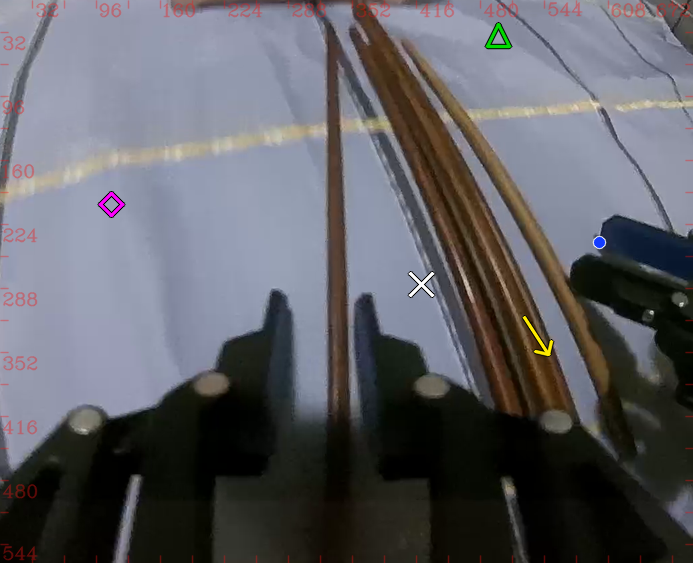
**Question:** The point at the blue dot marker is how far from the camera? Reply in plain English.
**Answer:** The distance between the camera and the point at the blue dot marker comes out to 17.0 cm.

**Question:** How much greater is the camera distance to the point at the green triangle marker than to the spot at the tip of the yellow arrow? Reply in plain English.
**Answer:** Behind the spot at the tip of the yellow arrow, at a greater camera distance, sits the point at the green triangle marker, by 8.3 cm.

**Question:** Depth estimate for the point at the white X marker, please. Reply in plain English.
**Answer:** From the viewpoint of this photo, the point at the white X marker is 14.6 cm away.

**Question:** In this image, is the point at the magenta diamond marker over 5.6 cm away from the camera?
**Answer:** yep

